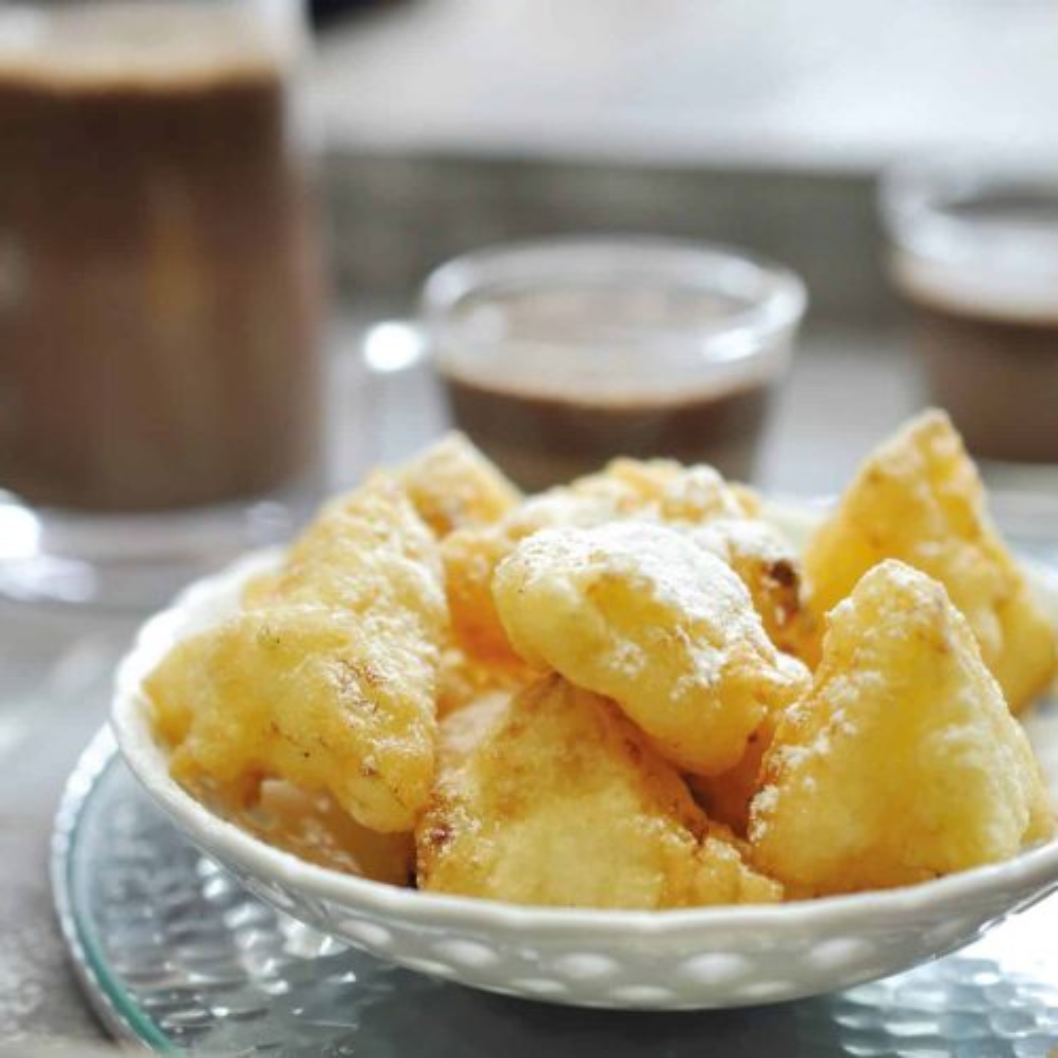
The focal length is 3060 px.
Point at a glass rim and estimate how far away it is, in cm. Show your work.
Position in the image: (631, 257)
Edge pixels: (428, 278), (805, 295)
Apparent size = √((805 − 428)² + (295 − 278)²) = 377 px
Real size ≈ 8.2 cm
Distance = focal length × real size ÷ apparent size = 3060 × 8.2 ÷ 377 = 66.6 cm
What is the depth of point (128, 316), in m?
0.627
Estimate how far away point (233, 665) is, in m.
0.459
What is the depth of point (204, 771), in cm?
46.4
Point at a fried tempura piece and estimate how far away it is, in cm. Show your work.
Position in the image: (570, 813)
Edge pixels: (443, 771), (777, 889)
Apparent size = √((777 − 443)² + (889 − 771)²) = 354 px
Real size ≈ 5.1 cm
Distance = focal length × real size ÷ apparent size = 3060 × 5.1 ÷ 354 = 44.1 cm
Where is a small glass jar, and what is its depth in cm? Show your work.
Position in the image: (610, 352)
Edge pixels: (436, 352), (788, 352)
Apparent size = 788 − 436 = 352 px
Real size ≈ 7.2 cm
Distance = focal length × real size ÷ apparent size = 3060 × 7.2 ÷ 352 = 62.6 cm
